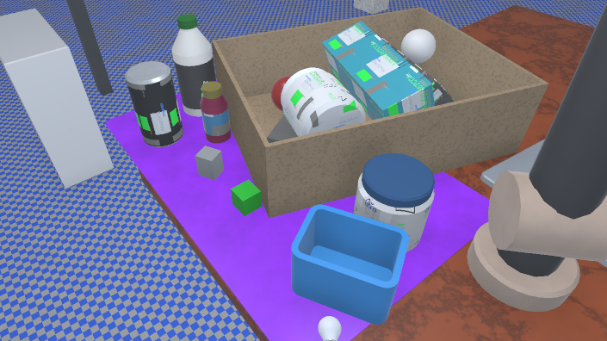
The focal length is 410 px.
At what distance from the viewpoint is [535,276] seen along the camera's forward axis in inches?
17.66

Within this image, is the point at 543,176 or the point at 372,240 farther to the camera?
the point at 372,240

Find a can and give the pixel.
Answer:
(155, 103)

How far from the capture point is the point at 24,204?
146.2 centimetres

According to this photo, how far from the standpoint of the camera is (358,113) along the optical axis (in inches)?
20.66

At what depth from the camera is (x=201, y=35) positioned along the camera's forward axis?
645 millimetres

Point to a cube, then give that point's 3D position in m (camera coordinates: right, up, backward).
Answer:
(246, 197), at (-0.074, -0.035, -0.528)

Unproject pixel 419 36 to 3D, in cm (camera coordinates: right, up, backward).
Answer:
(19.2, 22.2, -69.1)

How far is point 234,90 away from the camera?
567 mm

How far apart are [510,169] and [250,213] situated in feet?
1.238

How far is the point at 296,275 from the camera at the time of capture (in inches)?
17.14

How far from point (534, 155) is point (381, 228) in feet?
1.080

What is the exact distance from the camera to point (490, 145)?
617mm

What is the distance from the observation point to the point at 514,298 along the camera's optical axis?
448 millimetres

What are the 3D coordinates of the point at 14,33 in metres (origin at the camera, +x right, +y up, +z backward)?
(-0.997, 0.474, -1.338)

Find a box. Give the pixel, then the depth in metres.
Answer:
(376, 73), 0.599 metres

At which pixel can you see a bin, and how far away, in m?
(350, 251), 0.492 m

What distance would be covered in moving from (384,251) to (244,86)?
1.356 ft

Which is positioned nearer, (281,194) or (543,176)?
(543,176)

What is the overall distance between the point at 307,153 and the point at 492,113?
0.268 m
